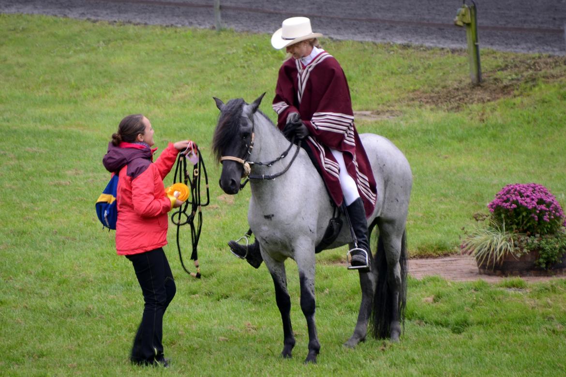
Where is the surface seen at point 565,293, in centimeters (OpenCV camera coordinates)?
(297, 110, 1477)

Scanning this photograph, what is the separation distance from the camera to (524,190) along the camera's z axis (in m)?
16.8

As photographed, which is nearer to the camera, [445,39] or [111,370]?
[111,370]

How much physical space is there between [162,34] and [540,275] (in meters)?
29.6

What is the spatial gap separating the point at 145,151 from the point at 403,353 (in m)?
2.93

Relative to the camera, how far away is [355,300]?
15.7 m

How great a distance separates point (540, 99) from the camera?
3042cm

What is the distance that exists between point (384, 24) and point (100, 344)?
30211 mm

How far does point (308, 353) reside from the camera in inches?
478

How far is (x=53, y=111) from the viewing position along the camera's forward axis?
114 ft

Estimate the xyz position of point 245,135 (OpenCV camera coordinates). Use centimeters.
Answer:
(-29, -41, 1080)

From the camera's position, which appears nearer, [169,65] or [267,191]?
[267,191]

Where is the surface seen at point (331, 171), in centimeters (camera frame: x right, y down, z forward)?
(41, -14, 1195)

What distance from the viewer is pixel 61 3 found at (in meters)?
50.9

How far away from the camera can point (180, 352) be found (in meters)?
12.8

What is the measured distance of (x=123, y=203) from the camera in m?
11.2

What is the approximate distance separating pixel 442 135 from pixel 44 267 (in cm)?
1385

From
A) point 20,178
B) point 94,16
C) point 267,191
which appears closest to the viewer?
point 267,191

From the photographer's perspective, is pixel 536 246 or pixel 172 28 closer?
pixel 536 246

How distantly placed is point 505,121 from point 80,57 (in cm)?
1653

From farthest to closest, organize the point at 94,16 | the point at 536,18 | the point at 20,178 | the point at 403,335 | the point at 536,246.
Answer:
the point at 94,16 → the point at 536,18 → the point at 20,178 → the point at 536,246 → the point at 403,335

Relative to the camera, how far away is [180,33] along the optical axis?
44.9 meters

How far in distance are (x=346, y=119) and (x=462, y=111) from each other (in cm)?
1974
